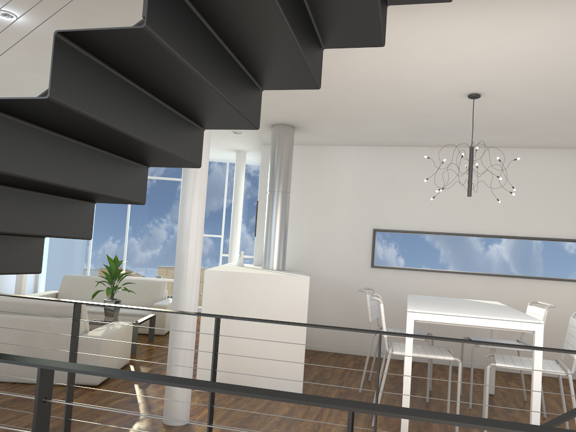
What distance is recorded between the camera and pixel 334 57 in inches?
119

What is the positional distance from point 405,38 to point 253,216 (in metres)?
5.50

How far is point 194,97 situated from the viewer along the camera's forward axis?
167 centimetres

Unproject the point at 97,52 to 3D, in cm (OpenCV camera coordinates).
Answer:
(-51, -47, 133)

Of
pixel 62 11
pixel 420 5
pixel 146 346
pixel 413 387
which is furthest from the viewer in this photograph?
pixel 146 346

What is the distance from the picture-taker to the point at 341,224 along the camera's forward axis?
5.31 m

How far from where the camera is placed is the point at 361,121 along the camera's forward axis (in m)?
4.37

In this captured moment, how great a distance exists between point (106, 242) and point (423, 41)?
6.41 meters

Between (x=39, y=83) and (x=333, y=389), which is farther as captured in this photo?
(x=39, y=83)

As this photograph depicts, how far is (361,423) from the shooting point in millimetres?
3015

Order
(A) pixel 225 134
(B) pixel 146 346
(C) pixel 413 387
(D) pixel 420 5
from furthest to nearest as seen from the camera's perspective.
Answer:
(A) pixel 225 134 → (B) pixel 146 346 → (C) pixel 413 387 → (D) pixel 420 5

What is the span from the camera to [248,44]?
5.32ft

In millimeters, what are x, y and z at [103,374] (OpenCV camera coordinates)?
(-393, 309, 1061)

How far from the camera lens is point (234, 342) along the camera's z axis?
3.51m

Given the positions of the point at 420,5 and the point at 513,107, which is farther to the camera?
the point at 513,107

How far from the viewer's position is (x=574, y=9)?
2294mm

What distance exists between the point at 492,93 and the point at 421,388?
2292 mm

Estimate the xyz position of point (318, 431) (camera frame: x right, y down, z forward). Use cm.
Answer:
(17, 115, 284)

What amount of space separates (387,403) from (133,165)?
2469mm

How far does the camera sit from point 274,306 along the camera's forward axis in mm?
3533

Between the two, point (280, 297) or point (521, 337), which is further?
point (521, 337)

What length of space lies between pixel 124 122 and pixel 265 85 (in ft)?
2.20

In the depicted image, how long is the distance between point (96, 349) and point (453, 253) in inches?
138
